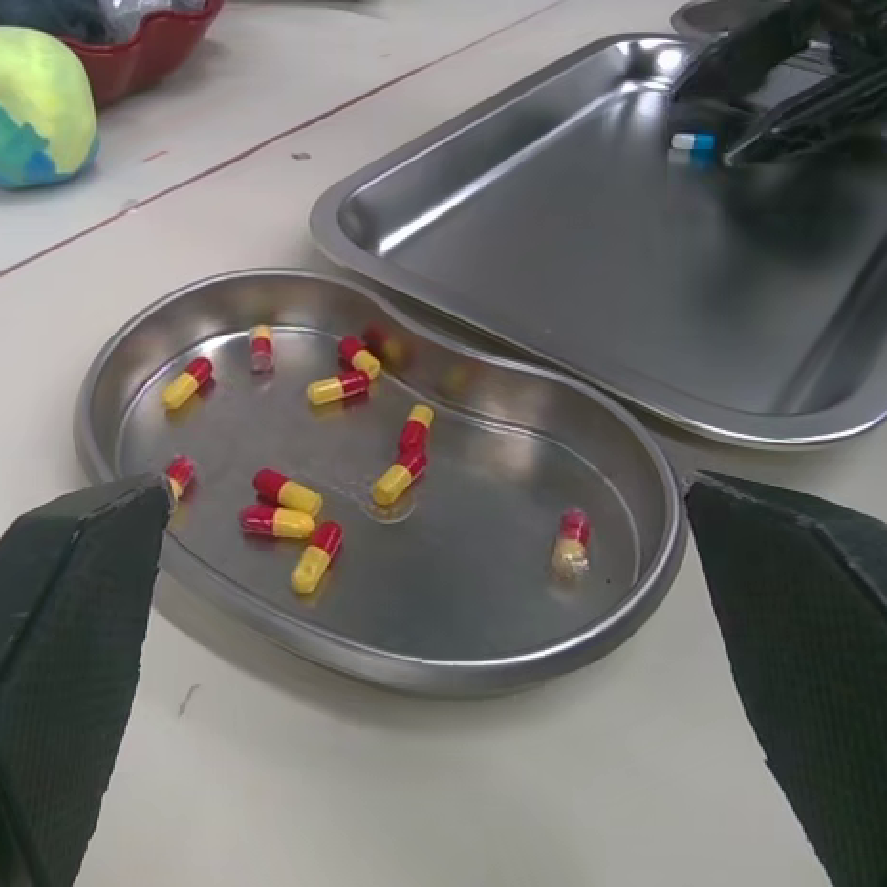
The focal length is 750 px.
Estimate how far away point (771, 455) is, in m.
0.219
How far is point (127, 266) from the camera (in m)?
0.300
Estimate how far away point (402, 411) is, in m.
0.241
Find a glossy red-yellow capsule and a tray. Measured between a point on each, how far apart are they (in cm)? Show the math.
Glossy red-yellow capsule: pixel (325, 543), depth ~ 20.0 cm
Tray: pixel (440, 601), depth ~ 19.2 cm
Offset in the image plane ~ 3.3 cm
Depth offset = 20.0 - 19.2 = 0.8 cm
Straight-line distance = sqrt(offset in the image plane**2 + depth offset**2) = sqrt(3.3**2 + 0.8**2) = 3.4 cm
